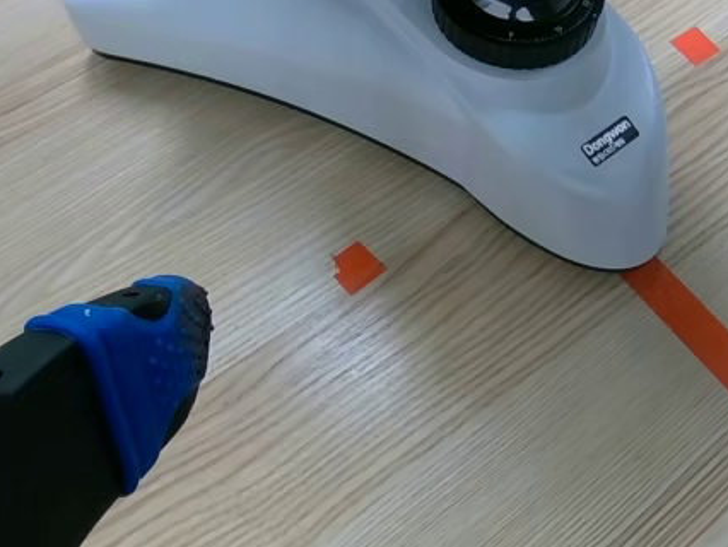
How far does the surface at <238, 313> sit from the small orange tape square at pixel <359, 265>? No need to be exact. roughly 2 in
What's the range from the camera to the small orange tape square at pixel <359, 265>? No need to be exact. roughly 12 in
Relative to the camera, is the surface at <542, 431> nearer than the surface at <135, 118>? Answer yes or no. yes
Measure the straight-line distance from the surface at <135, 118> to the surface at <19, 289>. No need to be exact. roughly 4 in
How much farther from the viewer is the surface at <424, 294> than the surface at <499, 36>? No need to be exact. roughly 2 in
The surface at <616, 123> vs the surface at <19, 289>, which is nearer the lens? the surface at <616, 123>
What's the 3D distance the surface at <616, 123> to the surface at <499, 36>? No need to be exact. roughly 2 in
